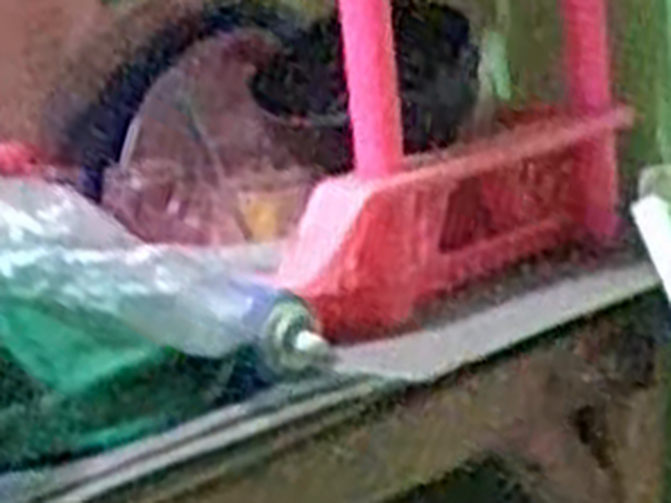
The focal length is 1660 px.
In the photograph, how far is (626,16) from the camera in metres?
1.091

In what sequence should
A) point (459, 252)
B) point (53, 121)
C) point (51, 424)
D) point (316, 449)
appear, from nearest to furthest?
point (51, 424)
point (316, 449)
point (459, 252)
point (53, 121)

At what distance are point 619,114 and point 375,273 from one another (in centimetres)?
25.4

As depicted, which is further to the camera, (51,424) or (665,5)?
(665,5)

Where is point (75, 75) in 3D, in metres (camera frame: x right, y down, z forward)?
(-0.183, -0.124, 1.167)

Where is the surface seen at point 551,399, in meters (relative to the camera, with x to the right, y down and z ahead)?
(0.137, 0.094, 1.046)

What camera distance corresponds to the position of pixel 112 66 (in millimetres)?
1147

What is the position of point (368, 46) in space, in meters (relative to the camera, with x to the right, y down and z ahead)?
(0.018, -0.114, 0.914)

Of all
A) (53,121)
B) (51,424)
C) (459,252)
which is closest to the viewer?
(51,424)

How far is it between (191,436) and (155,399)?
0.084ft

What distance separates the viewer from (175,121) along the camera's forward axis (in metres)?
1.087

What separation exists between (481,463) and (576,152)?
0.720ft

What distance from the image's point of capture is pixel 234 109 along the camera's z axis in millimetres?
991

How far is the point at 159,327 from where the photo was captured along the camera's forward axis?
2.723 ft

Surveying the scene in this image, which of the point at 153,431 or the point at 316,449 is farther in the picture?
the point at 316,449

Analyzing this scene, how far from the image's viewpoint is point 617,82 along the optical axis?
3.623 ft

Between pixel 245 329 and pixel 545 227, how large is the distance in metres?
0.312

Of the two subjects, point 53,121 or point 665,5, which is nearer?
point 665,5

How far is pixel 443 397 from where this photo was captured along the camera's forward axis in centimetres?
98.3

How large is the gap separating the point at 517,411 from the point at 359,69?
9.89 inches

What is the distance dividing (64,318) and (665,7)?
484 millimetres

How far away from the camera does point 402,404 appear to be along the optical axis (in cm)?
96.1

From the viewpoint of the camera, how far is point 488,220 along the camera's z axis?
1.045m
